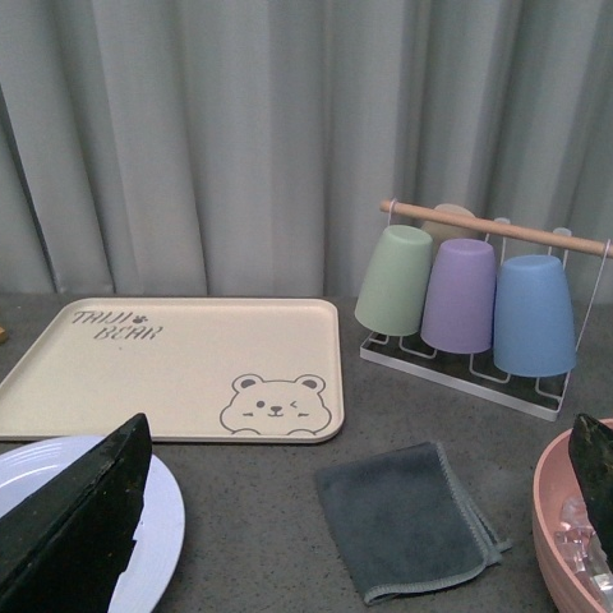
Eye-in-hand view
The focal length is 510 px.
<question>Once the photo is flipped top to bottom, which side of the frame holds the grey cloth located at (411, 533), left or right?</question>
<answer>right</answer>
<question>To put the grey cloth located at (411, 533) at the image centre by turning the camera, should the camera turn right or left?</question>
<answer>right</answer>
